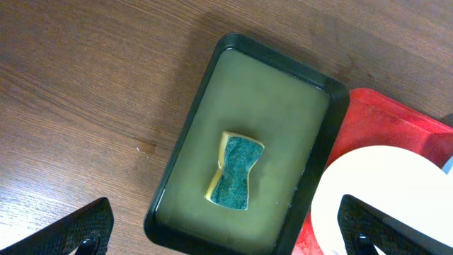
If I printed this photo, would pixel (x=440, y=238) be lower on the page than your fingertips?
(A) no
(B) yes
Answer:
B
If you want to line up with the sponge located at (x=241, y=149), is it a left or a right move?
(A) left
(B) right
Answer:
B
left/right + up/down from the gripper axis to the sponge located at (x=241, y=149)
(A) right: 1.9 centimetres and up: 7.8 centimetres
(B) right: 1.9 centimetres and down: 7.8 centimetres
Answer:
B
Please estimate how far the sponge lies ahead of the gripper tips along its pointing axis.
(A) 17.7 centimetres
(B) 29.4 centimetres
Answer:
A
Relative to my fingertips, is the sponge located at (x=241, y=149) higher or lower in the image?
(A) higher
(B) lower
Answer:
A
